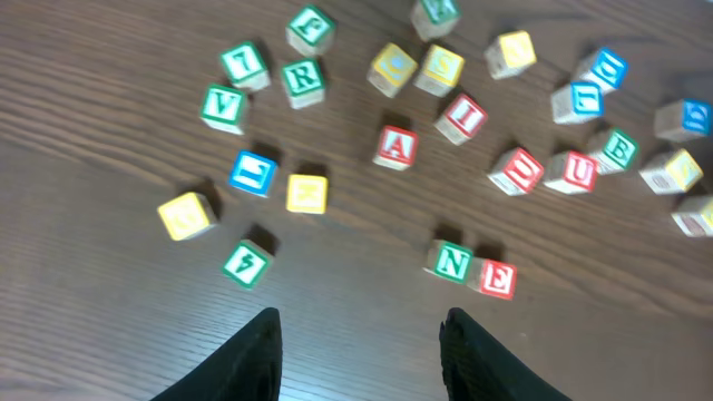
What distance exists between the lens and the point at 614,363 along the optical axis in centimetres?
35.5

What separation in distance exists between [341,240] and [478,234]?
13.2 centimetres

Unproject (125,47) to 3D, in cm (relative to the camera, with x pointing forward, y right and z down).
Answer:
(31.9, -20.8, -13.7)

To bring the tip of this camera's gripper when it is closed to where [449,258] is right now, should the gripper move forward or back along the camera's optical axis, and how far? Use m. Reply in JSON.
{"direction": "forward", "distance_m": 0.216}

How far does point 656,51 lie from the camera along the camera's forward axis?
1.267 feet

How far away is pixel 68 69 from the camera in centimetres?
31.2

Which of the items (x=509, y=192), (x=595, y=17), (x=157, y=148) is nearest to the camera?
(x=157, y=148)

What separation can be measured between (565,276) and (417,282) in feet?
0.495

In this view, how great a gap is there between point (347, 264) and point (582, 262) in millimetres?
235

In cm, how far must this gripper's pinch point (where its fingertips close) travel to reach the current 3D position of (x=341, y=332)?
24.5

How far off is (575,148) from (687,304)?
0.654ft

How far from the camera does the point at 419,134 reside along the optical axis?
13.66 inches

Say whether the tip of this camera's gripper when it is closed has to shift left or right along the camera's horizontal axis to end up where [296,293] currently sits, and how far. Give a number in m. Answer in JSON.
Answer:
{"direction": "left", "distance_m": 0.054}

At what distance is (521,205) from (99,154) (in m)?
0.390

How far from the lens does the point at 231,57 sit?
300 mm

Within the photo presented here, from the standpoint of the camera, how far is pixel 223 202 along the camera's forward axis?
0.320m

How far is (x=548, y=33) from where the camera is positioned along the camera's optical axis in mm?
372

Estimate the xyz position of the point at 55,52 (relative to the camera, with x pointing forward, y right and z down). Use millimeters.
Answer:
(311, -264, -129)

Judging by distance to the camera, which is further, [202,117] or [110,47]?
[110,47]

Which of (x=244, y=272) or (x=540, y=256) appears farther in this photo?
(x=540, y=256)

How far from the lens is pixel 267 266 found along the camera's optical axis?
0.961 ft

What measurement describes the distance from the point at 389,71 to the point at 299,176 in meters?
0.121

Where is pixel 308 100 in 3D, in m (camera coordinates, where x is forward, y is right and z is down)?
(0.323, -0.045, -0.090)

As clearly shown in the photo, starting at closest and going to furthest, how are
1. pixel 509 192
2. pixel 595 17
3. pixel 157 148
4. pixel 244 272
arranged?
1. pixel 244 272
2. pixel 157 148
3. pixel 509 192
4. pixel 595 17

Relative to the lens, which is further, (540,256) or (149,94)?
(540,256)

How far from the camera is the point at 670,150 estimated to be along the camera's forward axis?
0.380 meters

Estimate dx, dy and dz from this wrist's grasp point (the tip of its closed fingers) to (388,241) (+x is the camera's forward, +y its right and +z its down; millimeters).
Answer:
(241, 28, 3)
